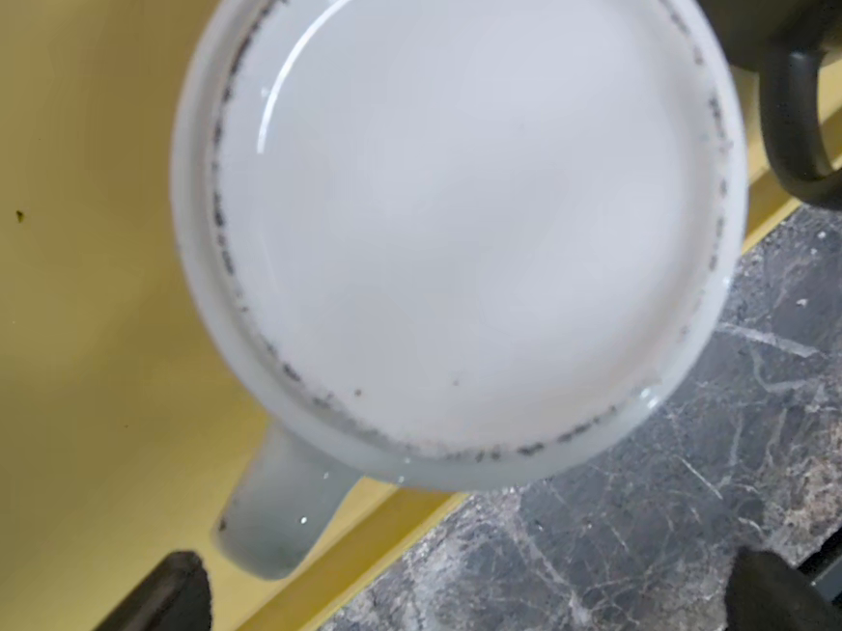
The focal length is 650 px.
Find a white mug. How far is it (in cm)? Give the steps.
Pixel: (461, 177)
Edge pixels: (178, 248), (745, 168)
Size in pixels = sqrt((745 - 178)**2 + (248 - 168)**2) = 573 px
True size ~ 7.9 cm
Depth = focal length * true size / size in pixels = 650 * 7.9 / 573 = 9.0 cm
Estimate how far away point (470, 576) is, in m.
0.17
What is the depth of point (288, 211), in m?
0.08
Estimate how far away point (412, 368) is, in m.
0.09
